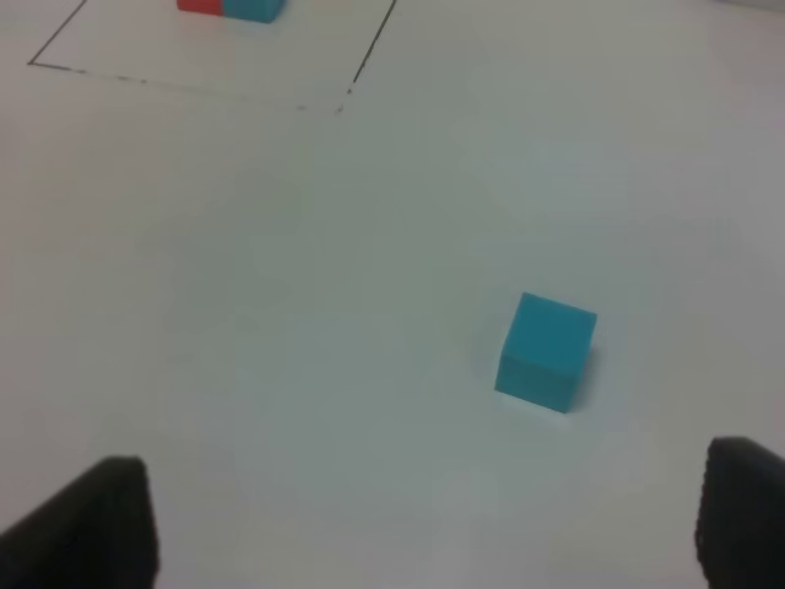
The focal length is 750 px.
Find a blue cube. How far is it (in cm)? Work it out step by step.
Location: (545, 349)
Opposite edges: (531, 401), (562, 303)
Size in the image = √((562 - 531)² + (401 - 303)²) = 103 px
Actual size ≈ 5.8 cm
Distance from the camera = focal length · actual size / size in the image = 750 · 5.8 / 103 = 42.2 cm
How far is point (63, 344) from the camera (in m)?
0.451
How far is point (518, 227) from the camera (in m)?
0.517
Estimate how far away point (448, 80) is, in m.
0.626
